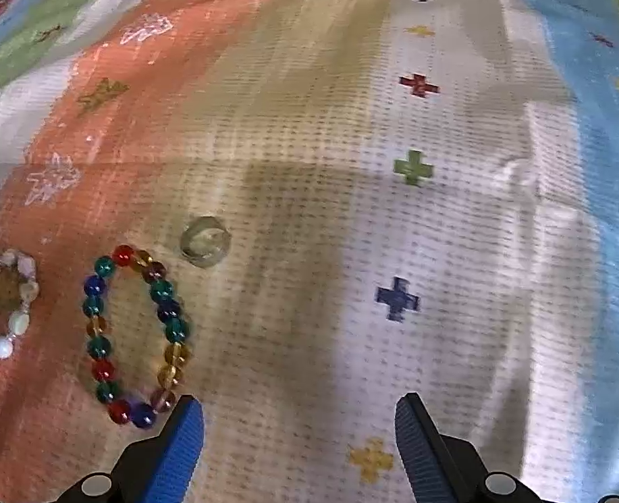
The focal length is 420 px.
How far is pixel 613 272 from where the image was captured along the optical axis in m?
0.140

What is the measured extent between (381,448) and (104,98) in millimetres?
242

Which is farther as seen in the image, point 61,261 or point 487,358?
point 61,261

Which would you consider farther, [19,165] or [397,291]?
[19,165]

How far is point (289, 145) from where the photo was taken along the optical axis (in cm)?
18.1

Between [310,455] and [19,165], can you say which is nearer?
[310,455]

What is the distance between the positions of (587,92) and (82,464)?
0.308 metres

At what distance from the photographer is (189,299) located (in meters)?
0.154

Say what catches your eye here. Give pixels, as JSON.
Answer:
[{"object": "colored bead bracelet", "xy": [136, 333]}]

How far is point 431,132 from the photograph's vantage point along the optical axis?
0.175m

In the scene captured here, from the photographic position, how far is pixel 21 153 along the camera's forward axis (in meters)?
0.212

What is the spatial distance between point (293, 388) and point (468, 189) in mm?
104

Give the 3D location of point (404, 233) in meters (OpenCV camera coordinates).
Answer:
(0.036, -0.007, 0.156)

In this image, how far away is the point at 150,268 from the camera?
15.8 cm

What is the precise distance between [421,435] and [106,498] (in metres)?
0.073

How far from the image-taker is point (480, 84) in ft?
0.623

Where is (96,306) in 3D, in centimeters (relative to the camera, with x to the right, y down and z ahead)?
(-8.7, 2.0, 15.3)

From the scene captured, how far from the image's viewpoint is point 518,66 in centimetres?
19.6
